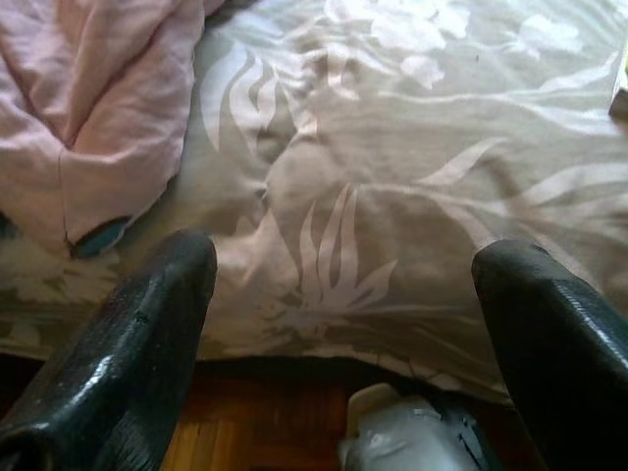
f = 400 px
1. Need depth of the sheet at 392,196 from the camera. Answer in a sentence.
Its depth is about 22.8 centimeters.
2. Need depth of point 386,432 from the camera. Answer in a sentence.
Its depth is about 22.2 centimeters.
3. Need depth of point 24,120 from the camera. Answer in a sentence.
Its depth is about 19.0 centimeters.
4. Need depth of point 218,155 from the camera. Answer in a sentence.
Its depth is about 23.5 centimeters.
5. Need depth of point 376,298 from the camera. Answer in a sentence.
Its depth is about 24.3 centimeters.
